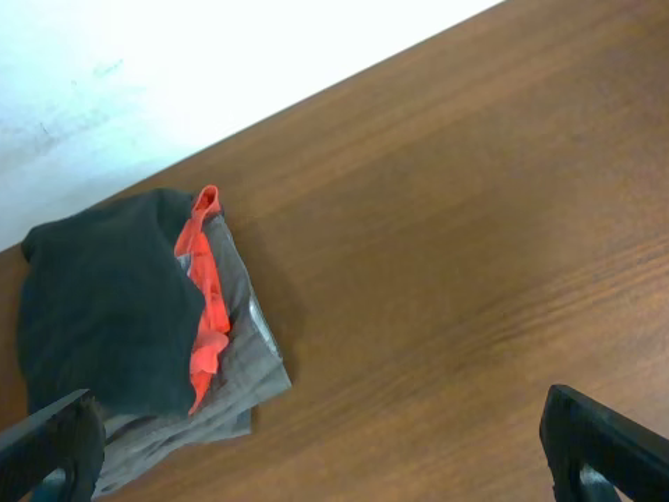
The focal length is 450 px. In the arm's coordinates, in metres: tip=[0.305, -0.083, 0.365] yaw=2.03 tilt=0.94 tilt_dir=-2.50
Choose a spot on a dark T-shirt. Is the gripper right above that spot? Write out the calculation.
Dark T-shirt: at (109, 321)
Going straight down, the gripper lands at: (418, 460)
Offset right in the picture ≈ -0.270 m
Offset up in the picture ≈ 0.116 m
Picture right, in the arm's axes = (cos(yaw), sin(yaw)) = (cos(2.03), sin(2.03)) = (-0.443, 0.896)
Picture up, in the arm's axes = (-sin(yaw), cos(yaw)) = (-0.896, -0.443)
Move = offset right · picture right + offset up · picture up = -0.270 · (-0.443, 0.896) + 0.116 · (-0.896, -0.443) = (0.016, -0.293) m
New position = tip + move = (0.305, -0.083) + (0.016, -0.293) = (0.321, -0.376) m
Length of the move = √(0.016² + (-0.293)²) = 0.293 m
Lined up (within 0.02 m)? 0.293 ≥ 0.02, so no
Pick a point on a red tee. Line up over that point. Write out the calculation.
Red tee: at (209, 314)
Going straight down, the gripper lands at: (418, 460)
Offset right in the picture ≈ -0.199 m
Offset up in the picture ≈ 0.137 m
Picture right, in the arm's axes = (cos(yaw), sin(yaw)) = (cos(2.03), sin(2.03)) = (-0.443, 0.896)
Picture up, in the arm's axes = (-sin(yaw), cos(yaw)) = (-0.896, -0.443)
Move = offset right · picture right + offset up · picture up = -0.199 · (-0.443, 0.896) + 0.137 · (-0.896, -0.443) = (-0.035, -0.239) m
New position = tip + move = (0.305, -0.083) + (-0.035, -0.239) = (0.270, -0.322) m
Length of the move = √((-0.035)² + (-0.239)²) = 0.242 m
Already lined up (within 0.02 m)? 0.242 ≥ 0.02, so no
